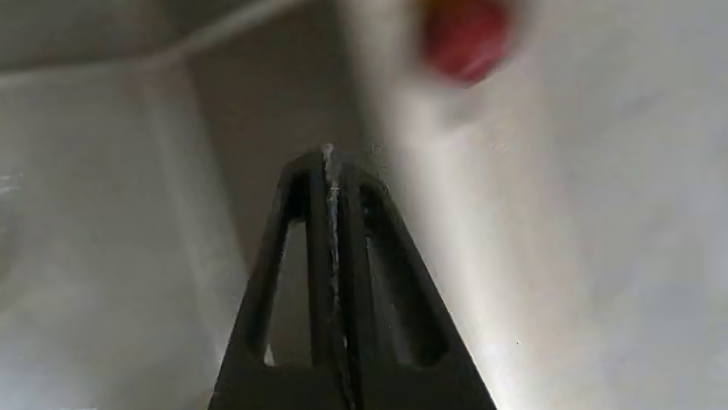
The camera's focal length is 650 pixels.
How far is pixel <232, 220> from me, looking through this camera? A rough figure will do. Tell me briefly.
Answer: The camera is 0.57 meters from pixel <232, 220>.
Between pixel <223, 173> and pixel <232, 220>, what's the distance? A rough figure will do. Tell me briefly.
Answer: I get 0.04 meters.
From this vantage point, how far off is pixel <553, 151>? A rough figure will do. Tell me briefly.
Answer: 0.56 meters, roughly.
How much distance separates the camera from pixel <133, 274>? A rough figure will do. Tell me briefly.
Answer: 0.52 meters or so.
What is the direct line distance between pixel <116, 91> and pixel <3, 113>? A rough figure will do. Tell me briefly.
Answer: Approximately 0.10 meters.
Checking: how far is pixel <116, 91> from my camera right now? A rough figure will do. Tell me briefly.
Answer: Roughly 0.53 meters from the viewpoint.
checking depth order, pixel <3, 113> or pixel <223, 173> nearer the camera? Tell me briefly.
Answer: Should be pixel <3, 113>.
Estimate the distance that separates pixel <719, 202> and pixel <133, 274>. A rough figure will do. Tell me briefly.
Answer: roughly 0.45 meters
